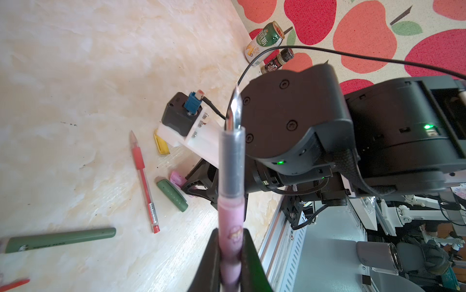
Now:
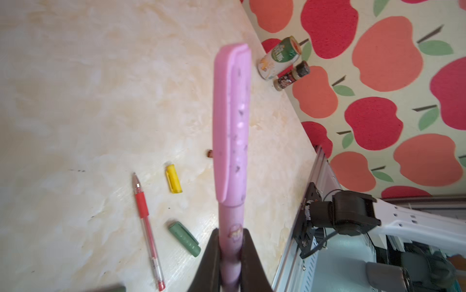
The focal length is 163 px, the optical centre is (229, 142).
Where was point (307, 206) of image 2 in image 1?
[295, 184]
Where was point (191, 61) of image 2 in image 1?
[178, 41]
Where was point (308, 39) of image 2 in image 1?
[292, 27]
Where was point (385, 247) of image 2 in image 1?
[375, 229]
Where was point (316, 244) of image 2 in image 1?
[305, 219]
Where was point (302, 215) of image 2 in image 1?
[290, 191]
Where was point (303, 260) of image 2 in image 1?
[291, 231]
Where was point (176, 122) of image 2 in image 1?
[163, 93]
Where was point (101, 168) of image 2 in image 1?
[91, 124]
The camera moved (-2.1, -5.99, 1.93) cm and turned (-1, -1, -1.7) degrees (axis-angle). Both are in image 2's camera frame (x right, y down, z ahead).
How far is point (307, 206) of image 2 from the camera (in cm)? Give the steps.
In image 1: (295, 184)
Lens distortion: small
With the camera's turn undone = (295, 184) rotated by (1, 1, 1.7) degrees = (297, 183)
Shift in y = 183 - 206 = -23 px
Pixels from centre = 183 - 142 = 41 px
Depth = (focal length * move down - pixels from centre * move ahead) / shift = (163 * (-5.99) - 41 * 1.93) / (-23) = (-976.37 - 79.13) / (-23) = -1055.5 / (-23) = 45.9 cm
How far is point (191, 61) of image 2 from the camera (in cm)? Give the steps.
In image 1: (178, 41)
Lens distortion: small, but non-square pixels can throw off triangulation
Depth: about 33.7 cm
